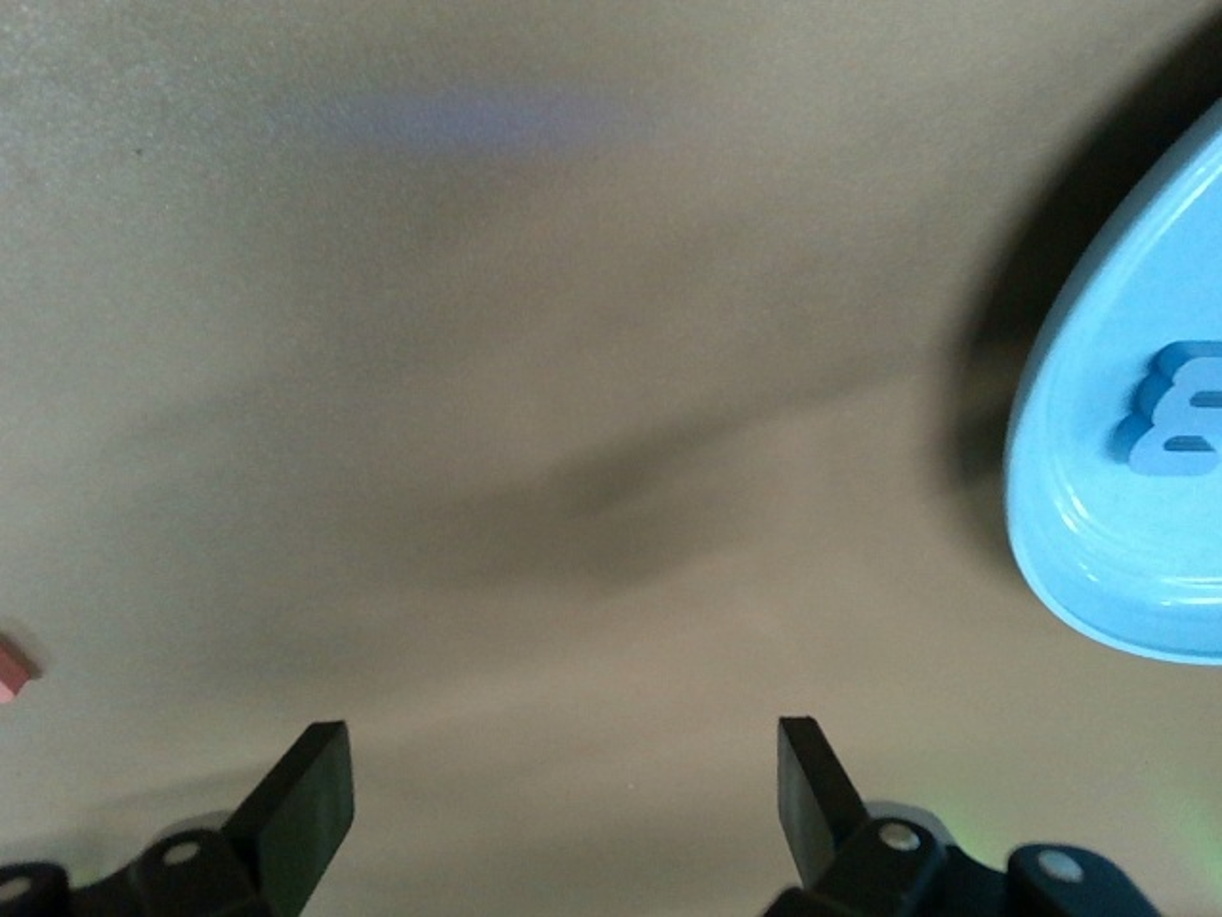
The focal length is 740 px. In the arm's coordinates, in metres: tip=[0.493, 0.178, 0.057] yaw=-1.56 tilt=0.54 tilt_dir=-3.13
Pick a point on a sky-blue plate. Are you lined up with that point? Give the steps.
Sky-blue plate: pixel (1106, 516)
Where the gripper would land: (574, 540)
Offset right in the picture ~ 0.148 m
Offset up in the picture ~ 0.009 m
Picture right, in the arm's axes = (cos(yaw), sin(yaw)) = (cos(-1.56), sin(-1.56)) = (0.011, -1.000)
Picture up, in the arm's axes = (-sin(yaw), cos(yaw)) = (1.000, 0.011)
Move = offset right * picture right + offset up * picture up = 0.148 * (0.011, -1.000) + 0.009 * (1.000, 0.011) = (0.011, -0.148) m
Target = tip + move = (0.493, 0.178) + (0.011, -0.148) = (0.504, 0.030) m
Distance to move = sqrt(0.011**2 + (-0.148)**2) = 0.148 m
Lined up (within 0.02 m)? 0.148 >= 0.02, so no
